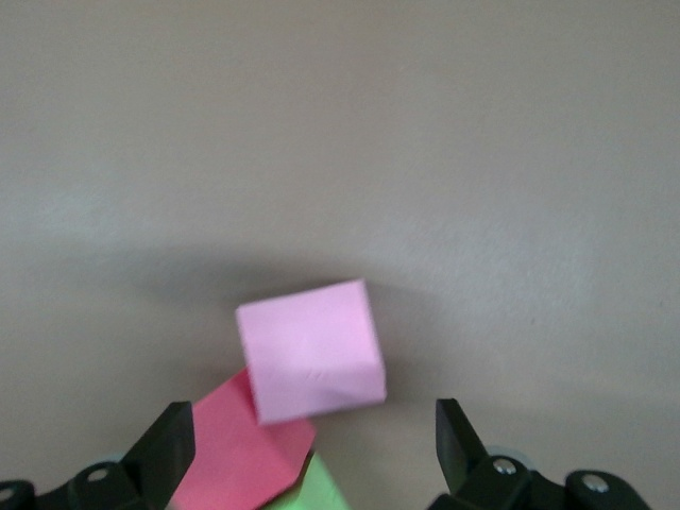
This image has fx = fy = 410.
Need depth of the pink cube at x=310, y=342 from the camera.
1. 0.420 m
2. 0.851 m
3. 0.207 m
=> 3. 0.207 m
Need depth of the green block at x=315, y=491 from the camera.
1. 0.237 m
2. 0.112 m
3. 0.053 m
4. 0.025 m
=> 1. 0.237 m
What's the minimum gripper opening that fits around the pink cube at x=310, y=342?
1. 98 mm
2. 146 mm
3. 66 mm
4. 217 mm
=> 3. 66 mm
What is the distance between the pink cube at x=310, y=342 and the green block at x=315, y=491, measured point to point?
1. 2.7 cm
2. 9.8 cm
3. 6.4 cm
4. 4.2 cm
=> 2. 9.8 cm
